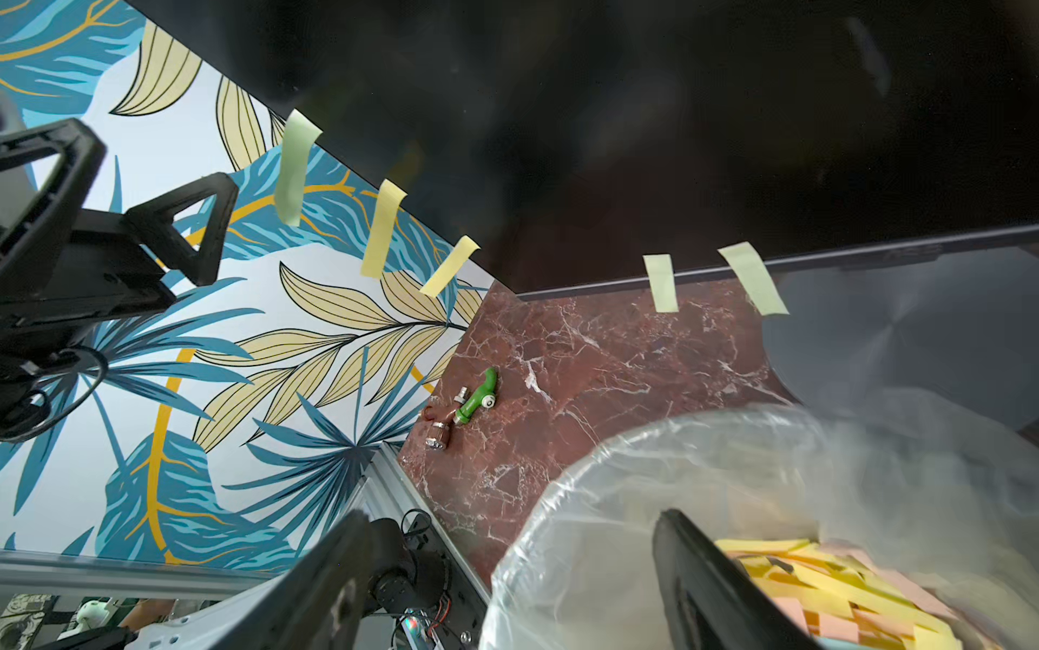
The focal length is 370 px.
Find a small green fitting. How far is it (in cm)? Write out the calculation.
Position in the image: (481, 398)
Endpoints: (463, 423), (497, 377)
Span in the image = √((497 − 463)² + (423 − 377)²) = 57 px
Real span ≈ 9.6 cm
Depth = focal length × real span / span in the image = 370 × 9.6 / 57 = 62.3 cm
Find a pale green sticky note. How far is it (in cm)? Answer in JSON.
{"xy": [301, 134], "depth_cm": 25.0}
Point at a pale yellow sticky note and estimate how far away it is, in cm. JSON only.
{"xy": [741, 255], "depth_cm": 25.7}
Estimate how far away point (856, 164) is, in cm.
17.6
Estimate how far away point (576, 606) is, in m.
0.20
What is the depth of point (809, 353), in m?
0.36
